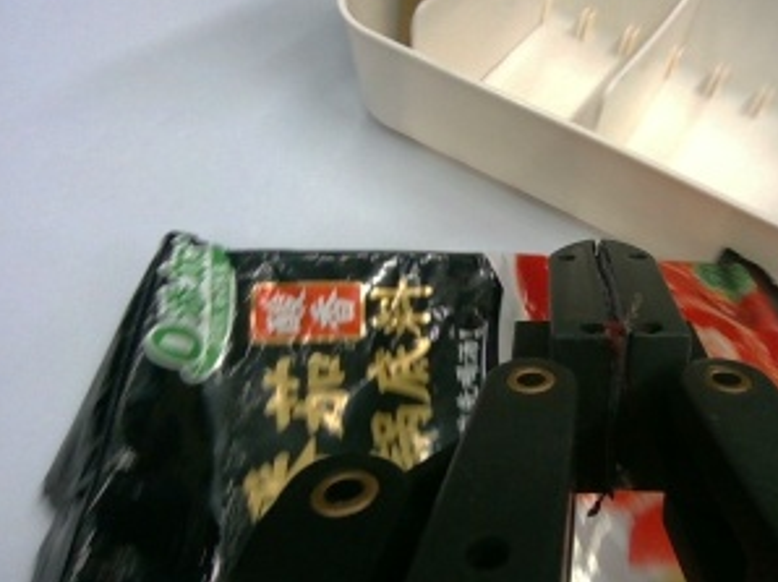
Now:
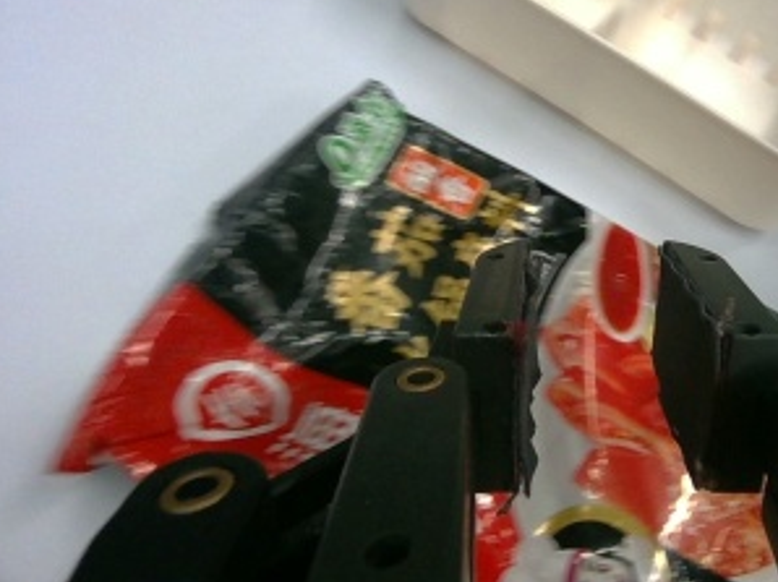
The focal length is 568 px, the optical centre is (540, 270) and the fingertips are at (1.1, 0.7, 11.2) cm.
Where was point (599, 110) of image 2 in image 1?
[594, 205]
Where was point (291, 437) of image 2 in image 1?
out of view
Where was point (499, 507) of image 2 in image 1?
out of view
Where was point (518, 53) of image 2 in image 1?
[492, 152]
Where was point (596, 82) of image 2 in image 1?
[585, 175]
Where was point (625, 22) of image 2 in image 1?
[610, 103]
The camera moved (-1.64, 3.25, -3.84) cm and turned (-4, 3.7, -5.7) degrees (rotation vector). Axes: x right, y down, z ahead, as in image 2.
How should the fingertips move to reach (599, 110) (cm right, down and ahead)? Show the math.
Match in image 1: (594, 205)
Lens distortion: small
Corrected for the turn = (594, 205) rotated by (4, -3.7, 5.7) degrees = (566, 169)
Shift in y = 169 - 110 = 59 px
Pixels from centre = 169 - 270 = -101 px
Depth = (focal length * move down - pixels from centre * move ahead) / shift = (568 * 3.25 - (-101) * (-3.84)) / 59 = (1846 - 387.84) / 59 = 1458.16 / 59 = 24.7 cm
Right of the camera = (x - centre x) * depth / focal length = (599 - 540) * 24.7 / 568 = 2.6 cm
Down from the camera = (y - centre y) * depth / focal length = (110 - 270) * 24.7 / 568 = -7.0 cm
Offset = (right, down, depth) - fingertips = (2.6, -7.0, 24.7) - (1.1, 0.7, 11.2) = (1.5, -7.7, 13.5) cm
Between the fingers? no
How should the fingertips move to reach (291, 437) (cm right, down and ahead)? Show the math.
Match in image 1: out of view, so can't triangulate
Estimated depth ~ 14.6 cm
Right of the camera = (x - centre x) * depth / focal length = (291 - 540) * 14.6 / 568 = -6.4 cm
Down from the camera = (y - centre y) * depth / focal length = (437 - 270) * 14.6 / 568 = 4.3 cm
Offset = (right, down, depth) - fingertips = (-6.4, 4.3, 14.6) - (1.1, 0.7, 11.2) = (-7.5, 3.6, 3.4) cm
Between the fingers? no
